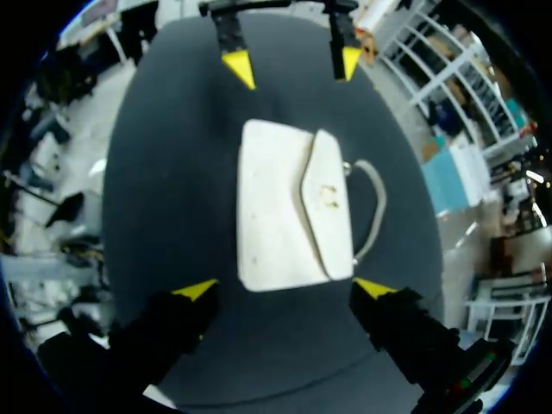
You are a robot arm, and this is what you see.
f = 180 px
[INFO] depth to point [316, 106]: 0.322 m.
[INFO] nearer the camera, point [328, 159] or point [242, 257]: Point [242, 257].
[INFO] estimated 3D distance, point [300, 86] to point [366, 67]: 2.726 m.
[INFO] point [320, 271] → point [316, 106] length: 0.310 m.
